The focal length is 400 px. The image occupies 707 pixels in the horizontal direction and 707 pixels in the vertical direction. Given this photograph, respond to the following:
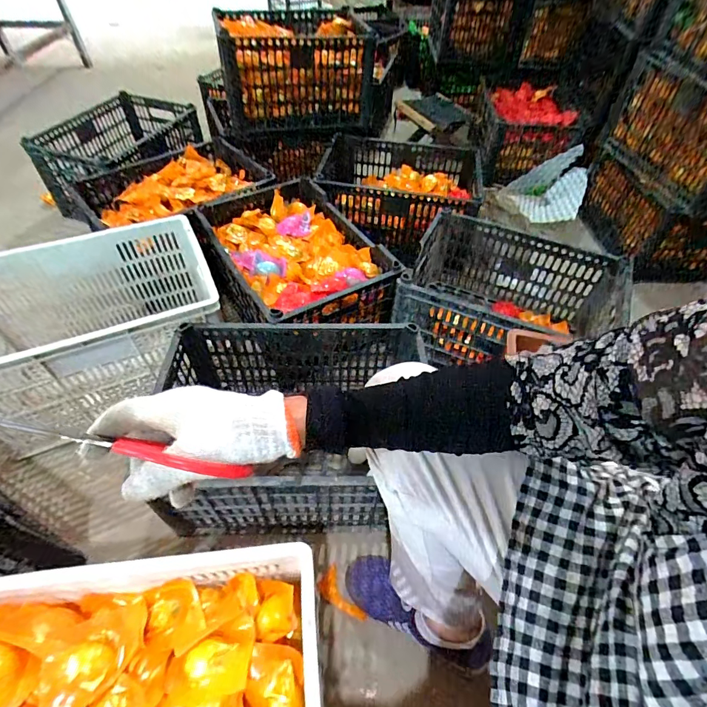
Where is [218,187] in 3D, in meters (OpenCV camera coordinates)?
(-0.361, -0.445, 1.065)

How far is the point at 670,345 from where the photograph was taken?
23.3cm

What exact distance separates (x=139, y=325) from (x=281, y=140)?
97.3 cm

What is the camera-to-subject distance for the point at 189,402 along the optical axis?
305 mm

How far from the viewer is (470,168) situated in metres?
1.391

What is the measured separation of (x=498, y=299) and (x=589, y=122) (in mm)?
815

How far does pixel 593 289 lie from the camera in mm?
931

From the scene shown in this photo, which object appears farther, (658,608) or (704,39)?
(704,39)

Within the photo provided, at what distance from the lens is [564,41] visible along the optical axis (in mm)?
1381

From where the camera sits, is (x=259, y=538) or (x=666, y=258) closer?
(x=259, y=538)

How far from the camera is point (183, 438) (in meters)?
0.282

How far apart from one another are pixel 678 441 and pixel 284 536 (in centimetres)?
63.1

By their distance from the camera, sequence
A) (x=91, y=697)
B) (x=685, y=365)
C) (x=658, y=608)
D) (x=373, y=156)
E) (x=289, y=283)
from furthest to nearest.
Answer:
(x=373, y=156) > (x=289, y=283) > (x=91, y=697) > (x=658, y=608) > (x=685, y=365)

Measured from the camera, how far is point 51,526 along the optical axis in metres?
0.721

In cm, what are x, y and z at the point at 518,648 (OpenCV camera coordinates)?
(13.9, 25.0, 33.7)

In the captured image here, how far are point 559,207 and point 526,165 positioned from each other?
226 millimetres

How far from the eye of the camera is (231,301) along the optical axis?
1.068 meters

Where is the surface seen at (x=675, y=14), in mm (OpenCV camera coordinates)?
(794, -837, 982)

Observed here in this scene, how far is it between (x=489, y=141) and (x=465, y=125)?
0.955ft

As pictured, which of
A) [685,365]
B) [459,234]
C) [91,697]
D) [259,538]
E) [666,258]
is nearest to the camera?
[685,365]

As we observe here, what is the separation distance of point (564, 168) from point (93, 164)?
146.5cm

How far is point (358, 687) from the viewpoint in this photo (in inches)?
23.09

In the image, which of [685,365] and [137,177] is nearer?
[685,365]
